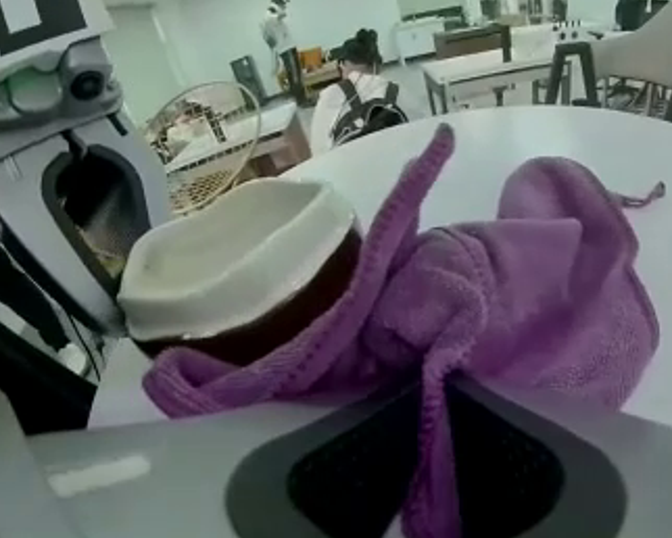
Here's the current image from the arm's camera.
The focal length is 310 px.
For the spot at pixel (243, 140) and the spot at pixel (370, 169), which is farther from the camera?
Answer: spot at pixel (243, 140)
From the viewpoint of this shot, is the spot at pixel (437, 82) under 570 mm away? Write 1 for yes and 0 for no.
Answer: 0
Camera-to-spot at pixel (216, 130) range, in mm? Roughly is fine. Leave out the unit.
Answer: 1421
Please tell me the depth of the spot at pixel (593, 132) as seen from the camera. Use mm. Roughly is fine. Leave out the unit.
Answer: 211
